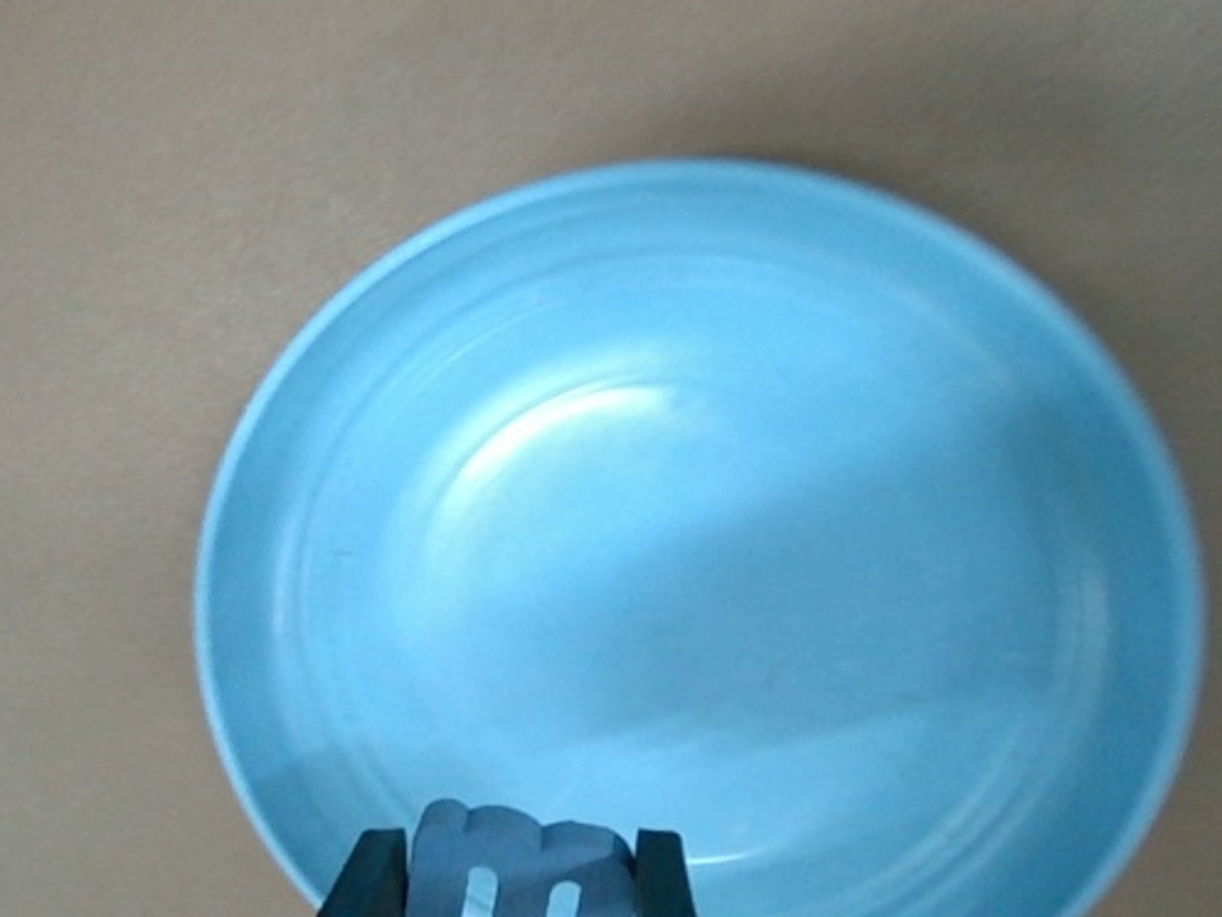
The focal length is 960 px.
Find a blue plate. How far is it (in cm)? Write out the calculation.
Position in the image: (698, 499)
Opposite edges: (221, 473), (1201, 651)
Size in the image = √((1201 − 221)² + (651 − 473)²) = 996 px
Real size ≈ 19.0 cm
Depth = focal length × real size / size in the image = 960 × 19.0 / 996 = 18.3 cm
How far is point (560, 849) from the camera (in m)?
0.151
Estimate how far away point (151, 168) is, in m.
0.197
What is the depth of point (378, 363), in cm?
19.2
